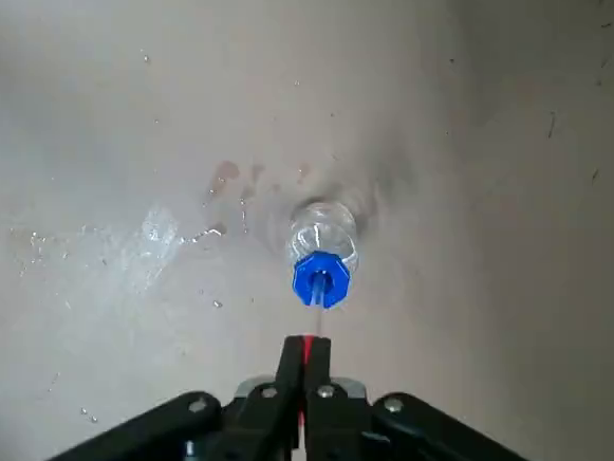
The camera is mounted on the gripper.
[request] Looking at this frame, how far are the fingertips from the red dropper bulb located at (307, 347)? Tell me briefly.
[reply] The gap is 2.0cm.
